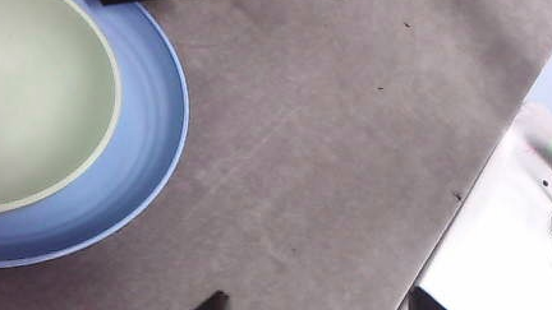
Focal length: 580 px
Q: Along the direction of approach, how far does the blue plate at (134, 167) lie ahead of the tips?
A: About 0.201 m.
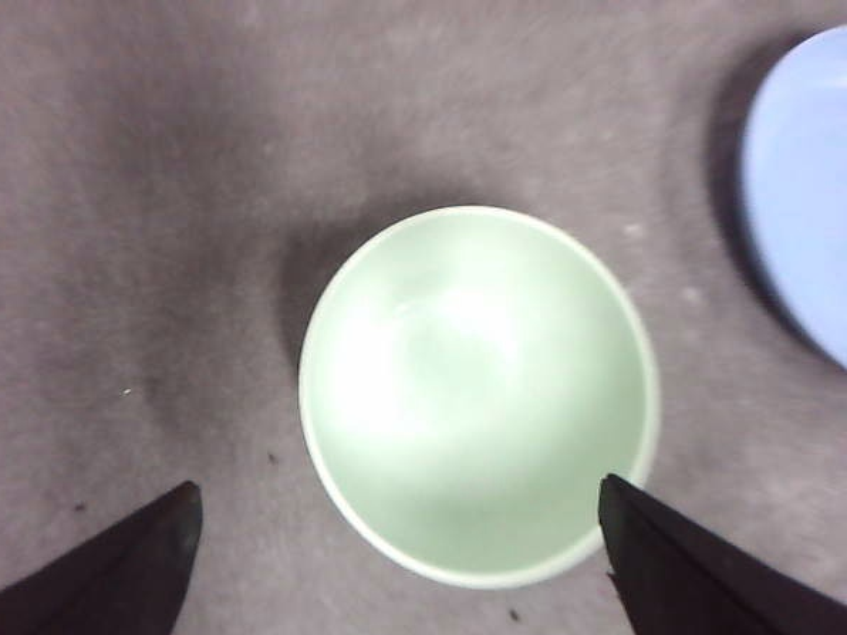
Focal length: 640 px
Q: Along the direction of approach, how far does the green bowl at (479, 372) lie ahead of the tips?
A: About 0.159 m.
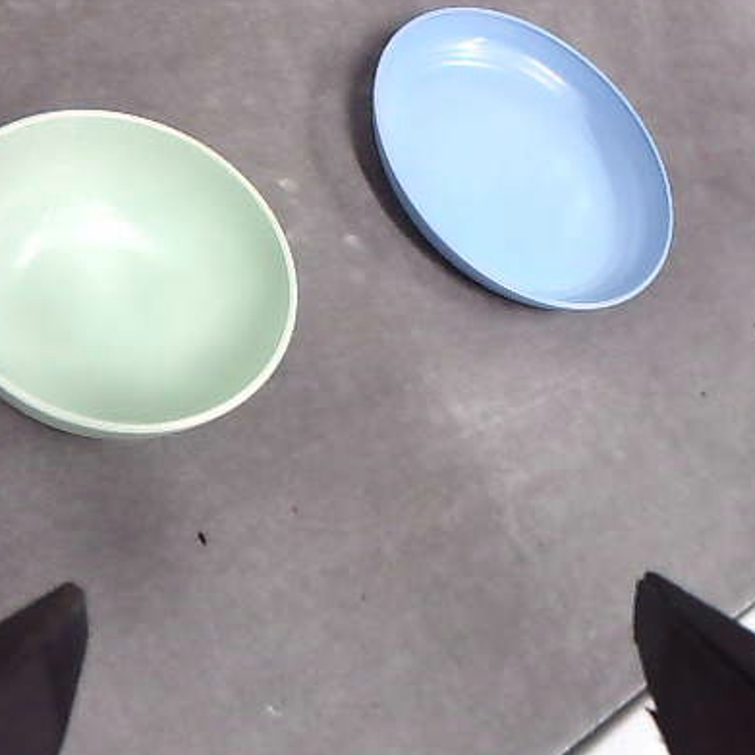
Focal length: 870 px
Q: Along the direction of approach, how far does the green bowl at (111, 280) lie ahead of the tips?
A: About 0.265 m.
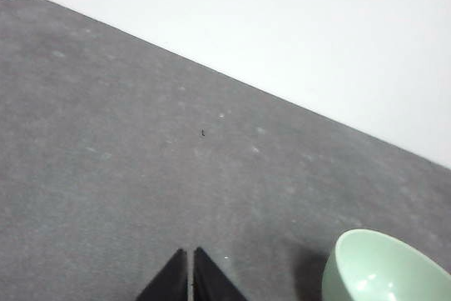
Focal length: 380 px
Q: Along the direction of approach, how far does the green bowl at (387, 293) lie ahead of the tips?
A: About 0.166 m.
